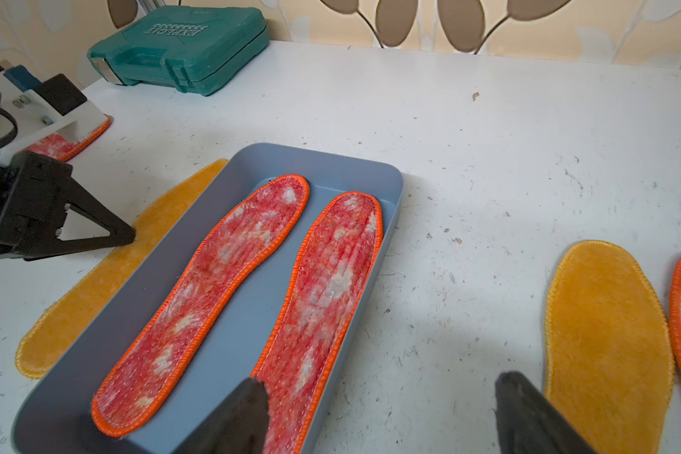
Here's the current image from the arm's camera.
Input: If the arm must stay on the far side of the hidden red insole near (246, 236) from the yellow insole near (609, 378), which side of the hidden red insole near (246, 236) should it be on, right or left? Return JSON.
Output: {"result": "left"}
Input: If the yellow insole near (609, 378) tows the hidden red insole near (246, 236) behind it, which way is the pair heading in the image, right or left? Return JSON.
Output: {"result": "right"}
